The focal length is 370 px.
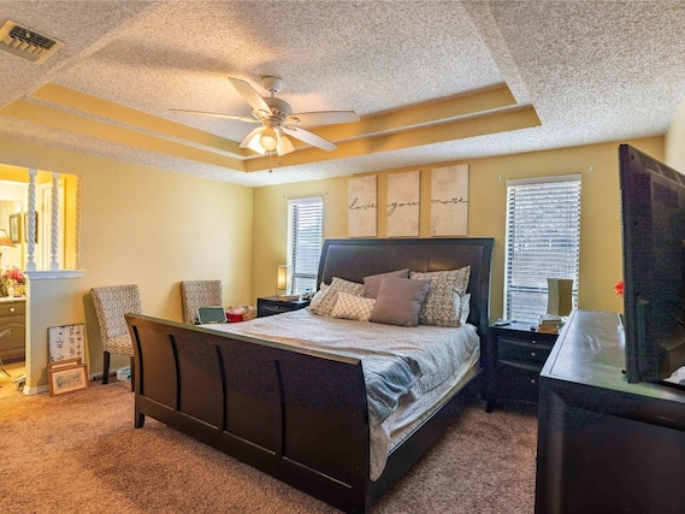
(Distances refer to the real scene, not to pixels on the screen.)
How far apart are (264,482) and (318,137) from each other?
2.51 meters

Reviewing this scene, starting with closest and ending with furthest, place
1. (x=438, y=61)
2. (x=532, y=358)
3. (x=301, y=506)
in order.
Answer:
(x=301, y=506)
(x=438, y=61)
(x=532, y=358)

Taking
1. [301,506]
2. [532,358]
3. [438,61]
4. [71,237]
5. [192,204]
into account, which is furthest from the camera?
[192,204]

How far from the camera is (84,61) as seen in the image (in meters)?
2.63

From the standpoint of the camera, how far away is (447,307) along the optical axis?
11.0 ft

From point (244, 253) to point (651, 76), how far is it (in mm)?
5042

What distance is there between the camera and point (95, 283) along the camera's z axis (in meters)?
4.17

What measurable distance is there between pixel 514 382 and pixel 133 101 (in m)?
4.15

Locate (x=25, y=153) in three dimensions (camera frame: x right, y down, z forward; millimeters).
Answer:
(-3041, -997, 3689)

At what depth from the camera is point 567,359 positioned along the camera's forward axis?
1.20m

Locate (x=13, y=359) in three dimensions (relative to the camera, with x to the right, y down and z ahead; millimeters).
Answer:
(-4105, 1282, 4804)

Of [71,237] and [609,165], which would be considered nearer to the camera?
[609,165]

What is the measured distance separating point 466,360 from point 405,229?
5.65ft

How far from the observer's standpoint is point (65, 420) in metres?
3.11

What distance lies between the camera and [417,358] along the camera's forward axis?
2.39m

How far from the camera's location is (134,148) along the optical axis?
12.6 ft

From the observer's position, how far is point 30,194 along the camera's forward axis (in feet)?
12.6

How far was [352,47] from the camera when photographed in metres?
2.32

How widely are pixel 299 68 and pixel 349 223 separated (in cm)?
235

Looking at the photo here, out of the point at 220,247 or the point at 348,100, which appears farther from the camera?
the point at 220,247

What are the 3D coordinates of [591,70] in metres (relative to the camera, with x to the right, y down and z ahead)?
(1.37, -1.02, 1.96)

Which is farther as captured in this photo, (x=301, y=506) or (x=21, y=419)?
(x=21, y=419)

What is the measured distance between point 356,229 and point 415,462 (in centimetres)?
284
